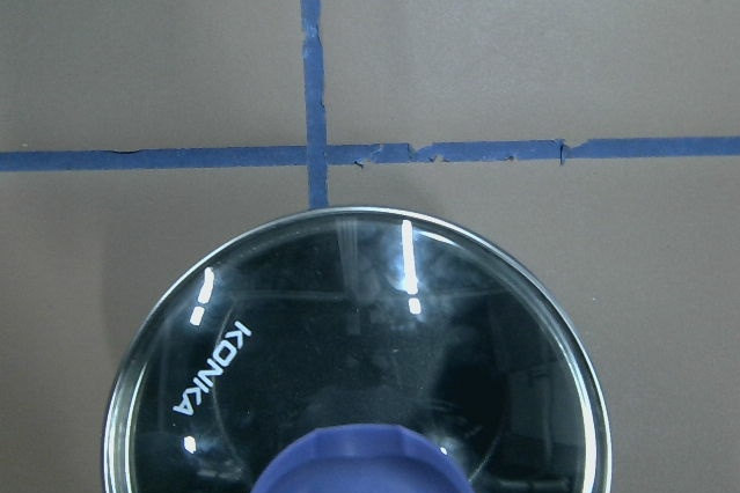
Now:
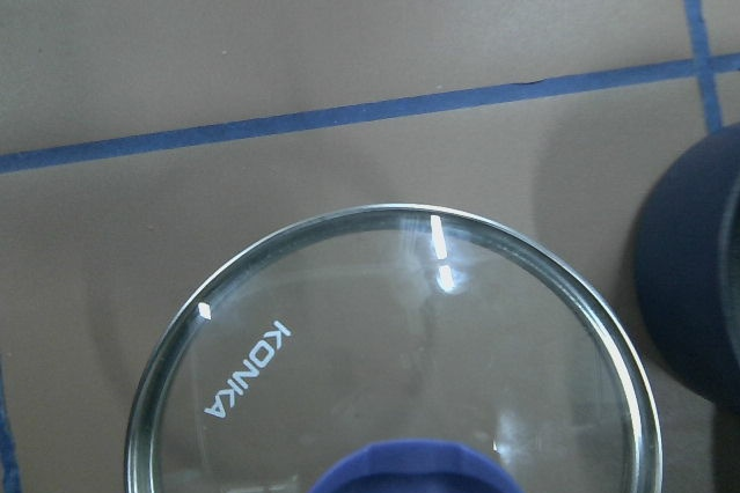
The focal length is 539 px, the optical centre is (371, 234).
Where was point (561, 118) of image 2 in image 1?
[153, 194]
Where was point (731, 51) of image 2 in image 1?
[349, 142]
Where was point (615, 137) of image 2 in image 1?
[210, 221]
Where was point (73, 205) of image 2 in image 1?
out of view
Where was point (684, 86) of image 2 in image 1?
[293, 174]
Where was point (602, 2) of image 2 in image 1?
[215, 73]
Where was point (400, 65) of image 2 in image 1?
out of view
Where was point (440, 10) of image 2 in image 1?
[36, 62]
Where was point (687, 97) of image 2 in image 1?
[293, 187]
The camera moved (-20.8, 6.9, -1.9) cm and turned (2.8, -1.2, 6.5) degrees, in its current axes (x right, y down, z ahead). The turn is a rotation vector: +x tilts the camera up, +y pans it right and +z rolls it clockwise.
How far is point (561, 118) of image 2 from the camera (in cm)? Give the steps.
In image 1: (153, 194)
Lens distortion: small
With the camera's turn undone = (153, 194) rotated by (-2.8, 1.2, -6.5) degrees = (165, 245)
Shift in x = 165 - 561 = -396 px
Pixels from centre = 165 - 371 = -206 px
Depth = (focal length * move right - pixels from centre * move ahead) / shift = (539 * (-20.8) - (-206) * (-1.9)) / (-396) = (-11211.2 - 391.4) / (-396) = -11602.6 / (-396) = 29.3 cm
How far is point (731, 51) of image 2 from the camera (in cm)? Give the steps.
In image 1: (349, 142)
Lens distortion: small
With the camera's turn undone = (349, 142) rotated by (-2.8, 1.2, -6.5) degrees = (352, 171)
Shift in x = 352 - 731 = -379 px
Pixels from centre = 352 - 371 = -19 px
Depth = (focal length * move right - pixels from centre * move ahead) / shift = (539 * (-20.8) - (-19) * (-1.9)) / (-379) = (-11211.2 - 36.1) / (-379) = -11247.3 / (-379) = 29.7 cm
